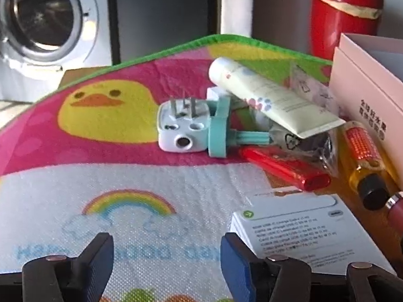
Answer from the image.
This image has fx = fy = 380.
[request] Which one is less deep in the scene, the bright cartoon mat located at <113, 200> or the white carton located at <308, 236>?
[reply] The white carton is closer.
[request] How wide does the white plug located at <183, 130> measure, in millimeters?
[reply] It measures about 39 mm.
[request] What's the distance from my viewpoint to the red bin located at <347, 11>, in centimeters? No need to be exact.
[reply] About 106 cm.
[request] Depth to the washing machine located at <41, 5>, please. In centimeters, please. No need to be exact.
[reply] Its depth is about 141 cm.
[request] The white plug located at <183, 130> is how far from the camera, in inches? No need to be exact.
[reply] Around 11 in.
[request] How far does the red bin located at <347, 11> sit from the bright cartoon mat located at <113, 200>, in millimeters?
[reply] Somewhere around 1118 mm.
